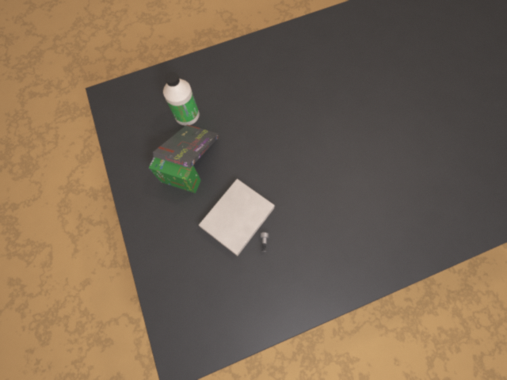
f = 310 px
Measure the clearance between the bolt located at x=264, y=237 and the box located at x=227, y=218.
0.012 meters.
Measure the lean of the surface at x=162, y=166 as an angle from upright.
89 deg.
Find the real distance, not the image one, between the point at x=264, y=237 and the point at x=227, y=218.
0.095 meters.
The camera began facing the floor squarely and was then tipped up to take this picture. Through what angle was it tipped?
20 deg.
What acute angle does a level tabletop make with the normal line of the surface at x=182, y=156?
56 deg.
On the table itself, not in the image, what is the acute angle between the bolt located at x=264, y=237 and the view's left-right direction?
86 deg.
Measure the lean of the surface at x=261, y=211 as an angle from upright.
90 deg.
